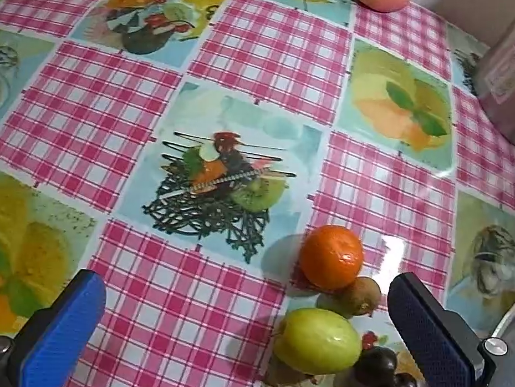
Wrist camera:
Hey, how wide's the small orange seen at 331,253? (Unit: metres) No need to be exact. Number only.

0.04

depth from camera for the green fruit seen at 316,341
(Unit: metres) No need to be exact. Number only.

0.16

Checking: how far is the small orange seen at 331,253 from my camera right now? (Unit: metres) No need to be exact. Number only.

0.18

